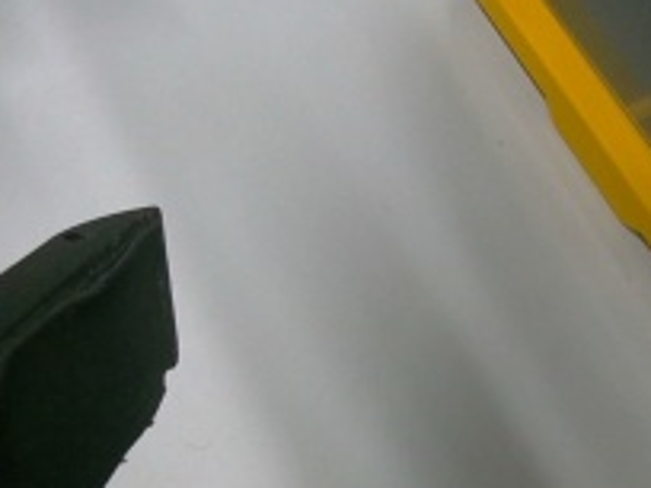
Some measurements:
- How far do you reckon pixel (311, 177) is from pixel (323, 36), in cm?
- approx 6.3 cm
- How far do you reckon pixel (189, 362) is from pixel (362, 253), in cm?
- approx 6.7 cm
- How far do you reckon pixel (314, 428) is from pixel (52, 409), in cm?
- approx 16.8 cm
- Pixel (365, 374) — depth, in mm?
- Around 234 mm.
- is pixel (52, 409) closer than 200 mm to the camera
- Yep.
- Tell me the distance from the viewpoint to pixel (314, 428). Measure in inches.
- Roughly 9.1 in from the viewpoint.
